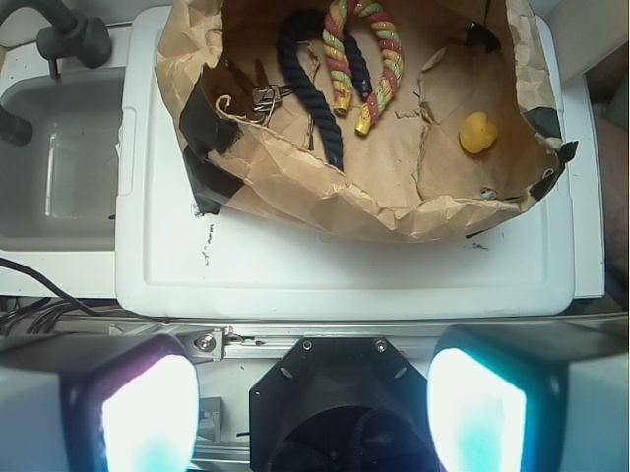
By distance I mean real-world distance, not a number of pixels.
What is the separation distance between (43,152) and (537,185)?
0.451 meters

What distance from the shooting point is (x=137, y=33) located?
295 millimetres

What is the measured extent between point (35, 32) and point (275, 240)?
33.6 centimetres

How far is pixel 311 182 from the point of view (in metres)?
0.167

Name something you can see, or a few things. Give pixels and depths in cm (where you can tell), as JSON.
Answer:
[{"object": "silver keys", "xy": [263, 96], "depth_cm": 28.3}, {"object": "brown paper bag", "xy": [295, 188]}]

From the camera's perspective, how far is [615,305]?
27.6cm

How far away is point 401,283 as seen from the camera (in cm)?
27.4

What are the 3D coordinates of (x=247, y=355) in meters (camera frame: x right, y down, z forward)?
(-0.044, 0.098, 0.275)

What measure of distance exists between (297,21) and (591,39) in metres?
0.248

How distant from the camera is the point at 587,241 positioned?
274 millimetres

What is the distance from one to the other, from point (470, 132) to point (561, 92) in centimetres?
11.9

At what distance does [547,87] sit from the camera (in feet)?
0.579

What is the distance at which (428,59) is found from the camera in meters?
0.283

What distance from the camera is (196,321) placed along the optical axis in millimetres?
282

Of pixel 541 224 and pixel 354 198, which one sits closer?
pixel 354 198

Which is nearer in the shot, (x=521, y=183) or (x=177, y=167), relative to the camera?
(x=521, y=183)

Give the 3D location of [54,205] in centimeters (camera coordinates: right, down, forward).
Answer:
(-26.5, -3.9, 33.5)

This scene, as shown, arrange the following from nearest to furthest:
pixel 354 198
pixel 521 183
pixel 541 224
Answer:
pixel 354 198 < pixel 521 183 < pixel 541 224
